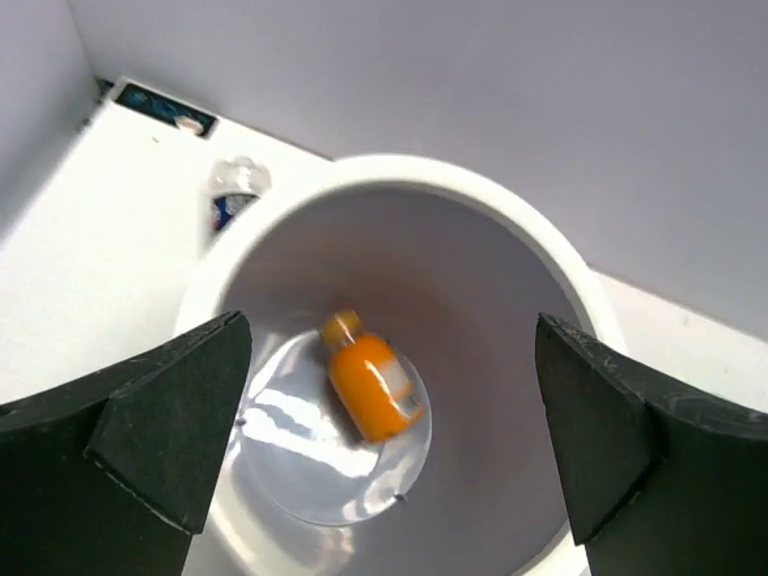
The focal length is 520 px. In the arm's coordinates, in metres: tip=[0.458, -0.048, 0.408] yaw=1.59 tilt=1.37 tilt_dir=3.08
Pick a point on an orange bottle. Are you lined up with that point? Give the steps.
Orange bottle: at (373, 386)
Going straight down, the gripper lands at: (267, 463)
Error right in the image ~ 0.073 m
Error up in the image ~ 0.055 m
Image right, in the arm's axes = (cos(yaw), sin(yaw)) = (cos(1.59), sin(1.59)) = (-0.019, 1.000)
Image up, in the arm's axes = (-sin(yaw), cos(yaw)) = (-1.000, -0.019)
Move = error right * image right + error up * image up = 0.073 * (-0.019, 1.000) + 0.055 * (-1.000, -0.019) = (-0.056, 0.072) m
New position = tip + move = (0.458, -0.048) + (-0.056, 0.072) = (0.402, 0.024) m
Distance to move = sqrt((-0.056)**2 + 0.072**2) = 0.091 m
Lined up (within 0.02 m)? 0.091 >= 0.02, so no
